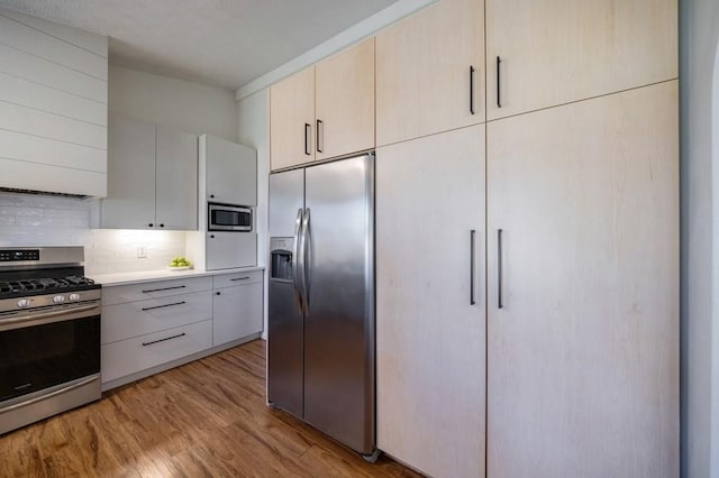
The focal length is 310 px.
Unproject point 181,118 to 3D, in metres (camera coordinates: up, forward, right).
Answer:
(1.42, 3.66, -2.10)

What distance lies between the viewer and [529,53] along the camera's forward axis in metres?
1.23

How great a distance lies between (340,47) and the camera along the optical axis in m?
2.89

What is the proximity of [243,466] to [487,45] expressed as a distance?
248cm

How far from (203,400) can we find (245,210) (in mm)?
2087

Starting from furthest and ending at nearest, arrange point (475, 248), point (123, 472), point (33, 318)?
point (33, 318) → point (123, 472) → point (475, 248)

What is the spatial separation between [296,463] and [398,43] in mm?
2391

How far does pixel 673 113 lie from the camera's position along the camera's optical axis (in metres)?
0.99

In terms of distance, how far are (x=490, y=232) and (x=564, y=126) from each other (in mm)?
483

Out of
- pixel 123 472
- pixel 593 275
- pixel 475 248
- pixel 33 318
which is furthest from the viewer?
pixel 33 318

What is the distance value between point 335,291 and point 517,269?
1.01 metres

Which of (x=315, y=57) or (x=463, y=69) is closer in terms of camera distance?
(x=463, y=69)

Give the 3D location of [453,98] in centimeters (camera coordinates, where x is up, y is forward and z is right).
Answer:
(66, 144, 44)

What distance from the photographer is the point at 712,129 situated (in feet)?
2.82

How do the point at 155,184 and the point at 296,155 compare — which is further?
the point at 155,184

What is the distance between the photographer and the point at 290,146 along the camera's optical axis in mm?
2160

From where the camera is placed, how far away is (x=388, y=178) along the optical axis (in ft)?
5.53

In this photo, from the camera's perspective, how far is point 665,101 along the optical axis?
1.00 metres

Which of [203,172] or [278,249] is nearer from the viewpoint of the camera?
[278,249]

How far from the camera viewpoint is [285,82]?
220 cm

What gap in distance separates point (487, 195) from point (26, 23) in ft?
11.3

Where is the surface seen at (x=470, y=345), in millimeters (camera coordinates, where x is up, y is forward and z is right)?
(-488, 1426, 508)

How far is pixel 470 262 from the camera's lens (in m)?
1.41
